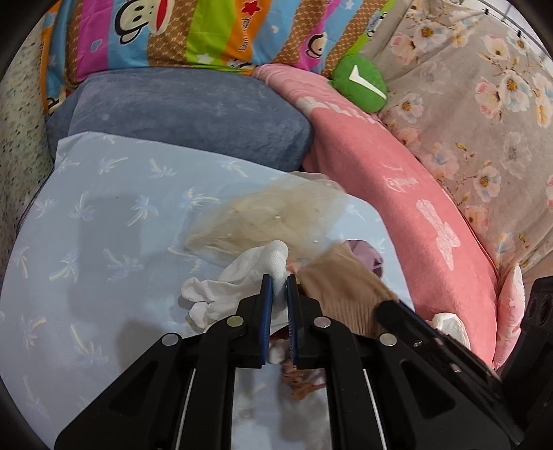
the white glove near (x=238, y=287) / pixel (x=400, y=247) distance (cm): 49
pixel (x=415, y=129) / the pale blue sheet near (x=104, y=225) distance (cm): 128
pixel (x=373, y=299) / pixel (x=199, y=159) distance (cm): 32
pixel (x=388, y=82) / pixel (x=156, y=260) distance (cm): 135
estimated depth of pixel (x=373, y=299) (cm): 13
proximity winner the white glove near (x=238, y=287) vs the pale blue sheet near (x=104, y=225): white glove
